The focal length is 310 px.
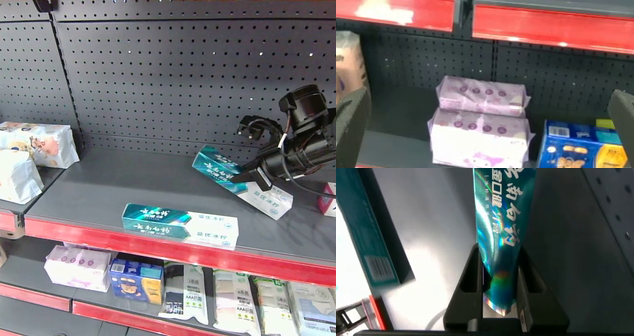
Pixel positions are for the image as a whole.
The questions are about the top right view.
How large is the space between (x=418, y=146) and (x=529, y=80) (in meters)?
0.327

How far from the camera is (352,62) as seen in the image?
69.7 centimetres

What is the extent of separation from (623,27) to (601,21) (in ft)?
0.087

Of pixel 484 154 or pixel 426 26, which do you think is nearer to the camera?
pixel 426 26

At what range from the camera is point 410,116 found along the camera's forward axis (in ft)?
2.563

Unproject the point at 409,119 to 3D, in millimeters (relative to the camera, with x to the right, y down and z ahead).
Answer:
(-193, 90, 775)

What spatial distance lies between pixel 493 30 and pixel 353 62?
1.408 feet

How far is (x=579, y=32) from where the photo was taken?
39.3cm

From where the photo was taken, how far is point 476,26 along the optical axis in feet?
1.334

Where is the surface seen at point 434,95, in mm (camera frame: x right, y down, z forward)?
(-142, 33, 854)

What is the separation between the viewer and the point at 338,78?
0.638 metres

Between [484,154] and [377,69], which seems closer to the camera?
[484,154]

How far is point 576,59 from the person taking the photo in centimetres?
76.3

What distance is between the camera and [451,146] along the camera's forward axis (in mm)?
638

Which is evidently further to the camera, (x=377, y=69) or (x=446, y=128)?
(x=377, y=69)

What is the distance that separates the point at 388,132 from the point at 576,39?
1.688ft

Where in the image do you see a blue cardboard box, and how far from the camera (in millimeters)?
[577,156], 605 millimeters

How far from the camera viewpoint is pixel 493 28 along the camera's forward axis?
0.404m
